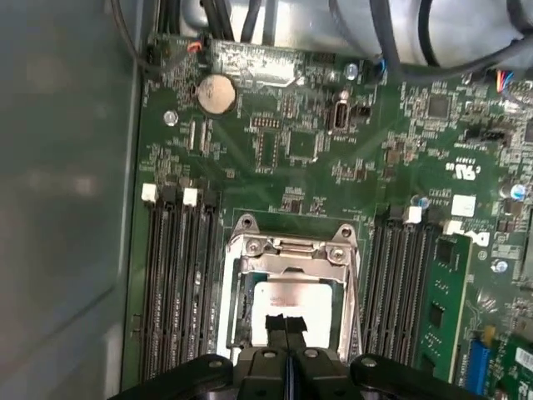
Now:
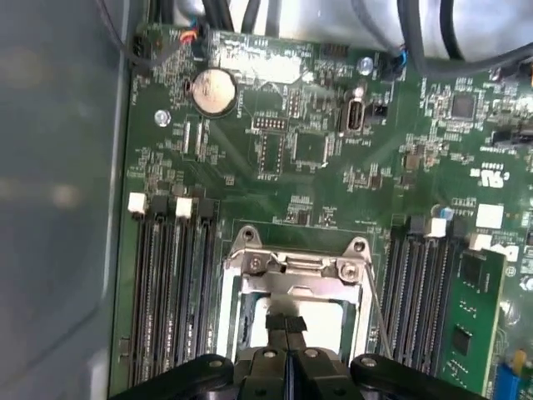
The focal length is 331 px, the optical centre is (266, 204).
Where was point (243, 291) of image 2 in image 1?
[242, 271]
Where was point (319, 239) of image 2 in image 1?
[310, 226]
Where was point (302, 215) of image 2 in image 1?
[295, 204]
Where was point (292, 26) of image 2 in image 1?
[286, 35]
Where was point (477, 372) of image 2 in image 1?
[448, 341]
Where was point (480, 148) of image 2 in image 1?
[454, 145]
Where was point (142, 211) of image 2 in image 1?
[154, 200]
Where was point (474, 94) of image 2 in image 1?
[448, 96]
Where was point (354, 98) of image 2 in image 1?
[340, 100]
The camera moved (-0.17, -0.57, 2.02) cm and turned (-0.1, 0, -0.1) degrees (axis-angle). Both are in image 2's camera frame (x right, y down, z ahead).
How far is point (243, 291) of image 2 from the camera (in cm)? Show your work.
Same point in image 1: (242, 271)
Lens distortion: small
Without the rotation = (242, 271) rotated by (0.1, 0, 0.1) degrees = (242, 270)
Shift in y = 270 - 291 = -21 px
Pixels from centre = 270 - 204 = 66 px
Depth = (focal length * move down - pixels from centre * move ahead) / shift = (331 * (-0.57) - 66 * 2.02) / (-21) = (-188.67 - 133.32) / (-21) = -321.99 / (-21) = 15.3 cm
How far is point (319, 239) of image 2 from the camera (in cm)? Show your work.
Same point in image 1: (310, 226)
Lens distortion: small
Without the rotation = (310, 226) rotated by (0.1, 0, 0.1) degrees = (310, 225)
Shift in y = 225 - 239 = -14 px
Pixels from centre = 225 - 204 = 21 px
Depth = (focal length * move down - pixels from centre * move ahead) / shift = (331 * (-0.57) - 21 * 2.02) / (-14) = (-188.67 - 42.42) / (-14) = -231.09 / (-14) = 16.5 cm
